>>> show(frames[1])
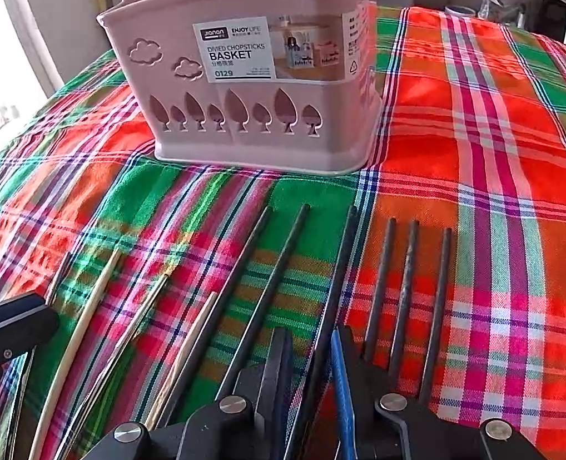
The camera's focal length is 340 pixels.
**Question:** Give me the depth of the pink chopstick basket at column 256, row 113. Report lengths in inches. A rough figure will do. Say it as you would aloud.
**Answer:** seven inches

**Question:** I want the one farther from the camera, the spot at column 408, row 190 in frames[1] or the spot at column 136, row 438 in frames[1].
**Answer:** the spot at column 408, row 190 in frames[1]

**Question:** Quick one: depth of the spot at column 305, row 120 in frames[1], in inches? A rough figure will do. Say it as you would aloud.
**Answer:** seven inches

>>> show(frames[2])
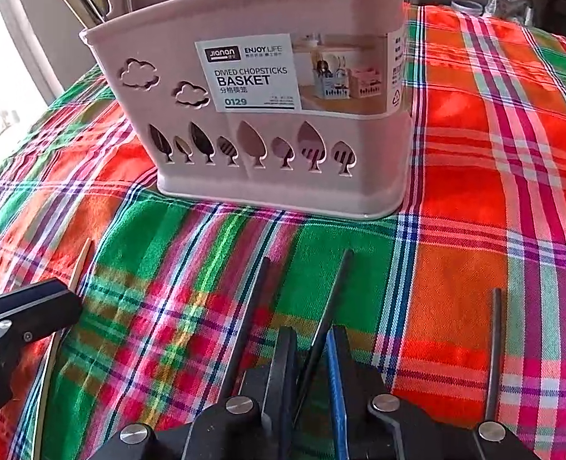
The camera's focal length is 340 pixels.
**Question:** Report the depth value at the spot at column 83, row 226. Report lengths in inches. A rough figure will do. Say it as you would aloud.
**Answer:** eight inches

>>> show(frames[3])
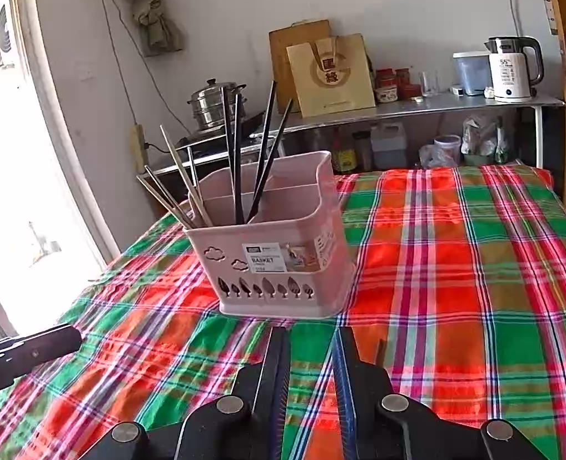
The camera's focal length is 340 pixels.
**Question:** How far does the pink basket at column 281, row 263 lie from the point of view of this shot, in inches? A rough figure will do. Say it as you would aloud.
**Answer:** thirteen inches

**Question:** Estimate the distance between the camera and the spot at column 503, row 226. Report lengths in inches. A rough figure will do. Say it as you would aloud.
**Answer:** fifteen inches

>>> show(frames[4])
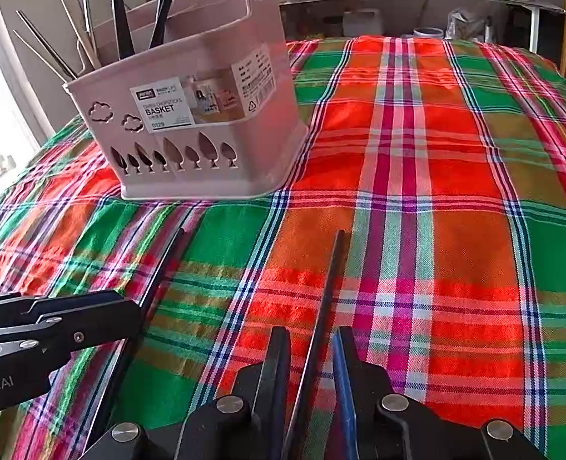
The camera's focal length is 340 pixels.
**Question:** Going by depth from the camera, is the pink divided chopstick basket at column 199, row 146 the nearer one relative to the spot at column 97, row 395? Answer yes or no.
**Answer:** no

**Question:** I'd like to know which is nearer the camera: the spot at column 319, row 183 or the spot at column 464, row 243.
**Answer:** the spot at column 464, row 243

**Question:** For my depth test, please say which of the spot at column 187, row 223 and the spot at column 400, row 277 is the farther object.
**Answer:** the spot at column 187, row 223

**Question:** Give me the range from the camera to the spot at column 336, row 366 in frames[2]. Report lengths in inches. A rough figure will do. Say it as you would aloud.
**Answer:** four inches

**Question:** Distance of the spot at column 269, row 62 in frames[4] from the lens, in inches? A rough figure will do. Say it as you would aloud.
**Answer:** eight inches

